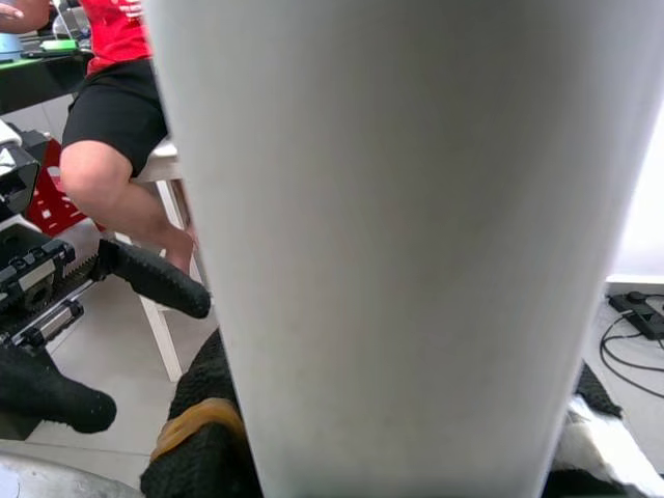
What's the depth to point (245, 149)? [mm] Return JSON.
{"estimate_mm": 43}

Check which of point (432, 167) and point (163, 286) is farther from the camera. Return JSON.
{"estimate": "point (163, 286)"}

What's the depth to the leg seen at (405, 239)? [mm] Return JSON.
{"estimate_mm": 44}

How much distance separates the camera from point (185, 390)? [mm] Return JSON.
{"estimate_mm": 68}

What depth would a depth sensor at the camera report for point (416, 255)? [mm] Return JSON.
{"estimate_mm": 44}

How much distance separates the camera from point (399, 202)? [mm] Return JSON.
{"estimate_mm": 43}

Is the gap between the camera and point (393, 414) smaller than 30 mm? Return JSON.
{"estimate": false}

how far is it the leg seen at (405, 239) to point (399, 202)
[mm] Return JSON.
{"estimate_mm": 4}

